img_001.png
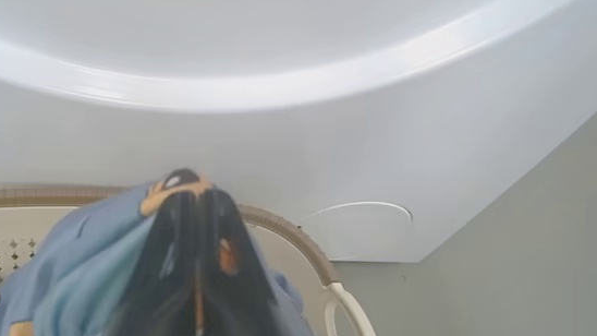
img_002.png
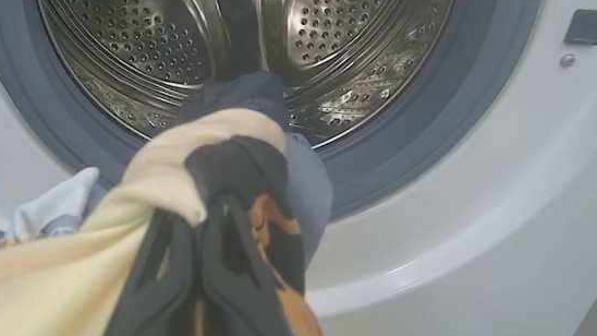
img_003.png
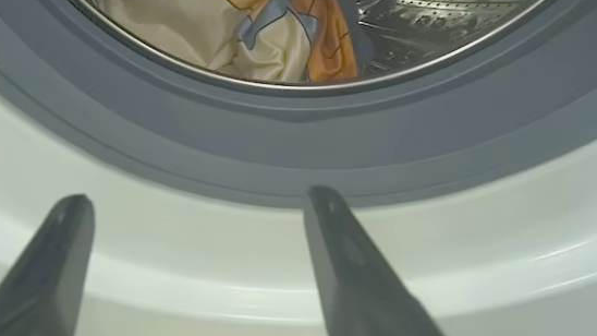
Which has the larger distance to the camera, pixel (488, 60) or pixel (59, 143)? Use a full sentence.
Ranking pixel (488, 60) and pixel (59, 143) by depth, the farther comes out as pixel (488, 60).
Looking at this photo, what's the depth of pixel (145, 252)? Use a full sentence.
Seen from the camera, pixel (145, 252) lies at a depth of 28.0 centimetres.
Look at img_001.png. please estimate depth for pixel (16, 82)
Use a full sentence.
The distance between the camera and pixel (16, 82) comes out to 25.0 centimetres.
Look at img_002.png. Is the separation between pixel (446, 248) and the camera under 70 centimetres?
Yes.
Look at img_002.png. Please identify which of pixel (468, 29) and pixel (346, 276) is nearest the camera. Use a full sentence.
Of pixel (468, 29) and pixel (346, 276), the camera is closer to pixel (468, 29).
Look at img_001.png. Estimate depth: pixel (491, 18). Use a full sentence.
The image puts pixel (491, 18) at a depth of 29.7 centimetres.
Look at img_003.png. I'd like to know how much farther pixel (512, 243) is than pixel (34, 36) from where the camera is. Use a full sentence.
From the camera, pixel (512, 243) is more distant than pixel (34, 36) by 10.6 centimetres.
